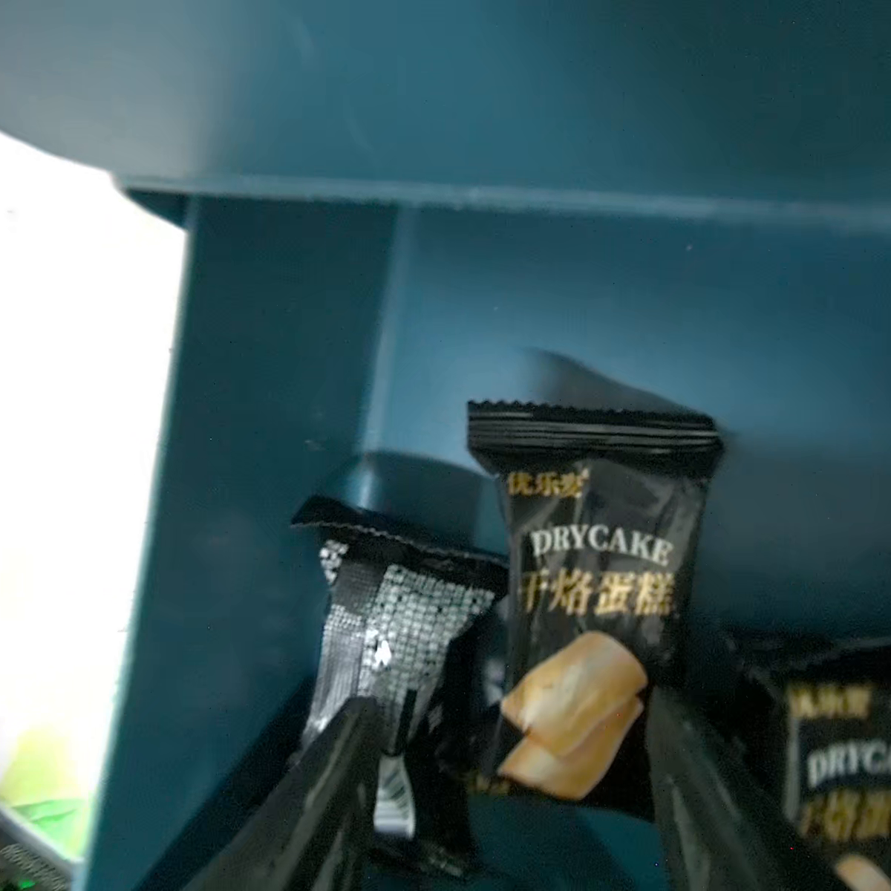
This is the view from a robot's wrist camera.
Ignoring sideways offset, the black packet at (602, 477) is ahead of the fingertips along the tool axis by 1.4 inches.
Getting the TCP in line with the black packet at (602, 477) takes 0.8 inches right and 1.2 inches up.
